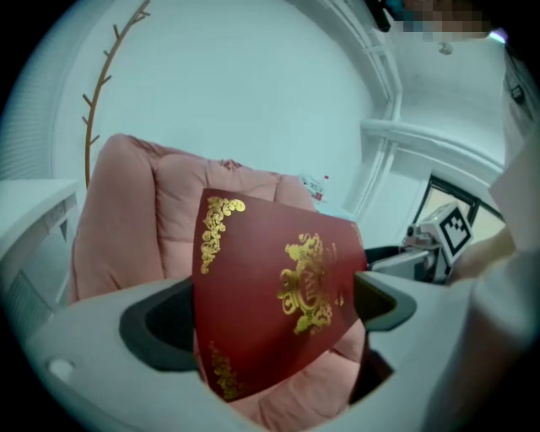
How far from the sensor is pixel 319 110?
102.5 cm

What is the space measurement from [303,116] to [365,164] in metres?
1.525

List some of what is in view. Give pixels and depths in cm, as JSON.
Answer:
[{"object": "red cover", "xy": [252, 270], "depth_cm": 9.2}]

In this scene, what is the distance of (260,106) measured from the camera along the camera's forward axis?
30.80 inches

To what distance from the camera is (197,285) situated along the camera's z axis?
0.239 ft

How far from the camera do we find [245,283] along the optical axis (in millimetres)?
87

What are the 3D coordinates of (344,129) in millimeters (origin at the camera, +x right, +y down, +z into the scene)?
(901, -1072, 1307)

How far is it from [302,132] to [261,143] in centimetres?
44.3

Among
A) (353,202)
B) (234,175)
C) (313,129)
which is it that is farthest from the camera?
(353,202)

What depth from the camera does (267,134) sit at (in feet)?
3.022

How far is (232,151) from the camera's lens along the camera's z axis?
85.2cm

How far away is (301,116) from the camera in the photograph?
38.31 inches

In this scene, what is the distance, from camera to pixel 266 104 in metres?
0.791

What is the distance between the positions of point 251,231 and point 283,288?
0.178 ft

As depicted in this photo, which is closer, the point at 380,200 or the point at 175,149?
the point at 175,149

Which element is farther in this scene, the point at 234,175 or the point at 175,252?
the point at 234,175

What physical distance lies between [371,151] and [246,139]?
82.15 inches

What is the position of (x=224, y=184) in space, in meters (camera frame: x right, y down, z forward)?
(-0.122, -0.075, 0.304)
